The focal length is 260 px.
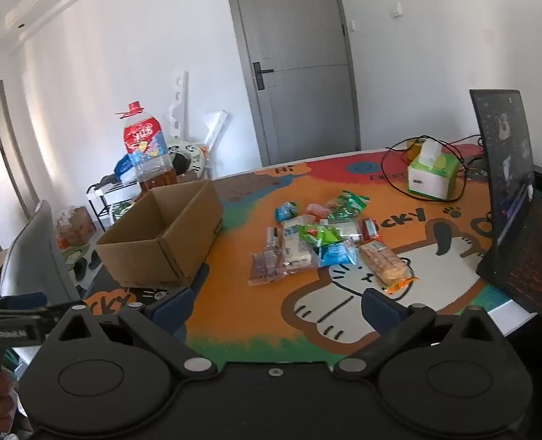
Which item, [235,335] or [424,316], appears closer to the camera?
[424,316]

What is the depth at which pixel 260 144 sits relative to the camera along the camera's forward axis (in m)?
2.13

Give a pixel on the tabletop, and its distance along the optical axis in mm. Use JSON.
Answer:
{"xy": [240, 332], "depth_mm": 308}

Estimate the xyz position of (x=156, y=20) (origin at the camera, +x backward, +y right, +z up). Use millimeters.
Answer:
(-1512, -925, 1609)

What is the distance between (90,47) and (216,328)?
254.7 centimetres

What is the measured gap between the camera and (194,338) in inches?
12.16

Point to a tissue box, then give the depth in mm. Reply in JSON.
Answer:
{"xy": [433, 179], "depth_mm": 457}

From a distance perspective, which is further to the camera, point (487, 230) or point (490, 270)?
point (487, 230)

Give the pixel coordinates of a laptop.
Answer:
(509, 191)

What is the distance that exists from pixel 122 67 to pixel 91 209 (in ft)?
4.79

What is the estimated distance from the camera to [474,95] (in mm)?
204

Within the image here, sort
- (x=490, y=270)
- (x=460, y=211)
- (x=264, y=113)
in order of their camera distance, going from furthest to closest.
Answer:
1. (x=264, y=113)
2. (x=460, y=211)
3. (x=490, y=270)

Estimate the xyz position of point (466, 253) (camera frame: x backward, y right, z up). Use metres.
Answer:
(-0.331, 0.310, -0.052)

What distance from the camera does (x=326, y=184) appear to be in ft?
2.02

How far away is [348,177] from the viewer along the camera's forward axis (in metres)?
0.63

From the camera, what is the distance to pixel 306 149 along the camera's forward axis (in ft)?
7.22

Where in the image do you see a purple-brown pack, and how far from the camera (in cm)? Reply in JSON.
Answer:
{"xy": [265, 269], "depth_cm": 37.3}

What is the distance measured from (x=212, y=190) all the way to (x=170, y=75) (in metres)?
1.83

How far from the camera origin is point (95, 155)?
6.681ft

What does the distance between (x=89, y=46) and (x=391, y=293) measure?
268.1 cm

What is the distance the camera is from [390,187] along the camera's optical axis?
0.55 meters
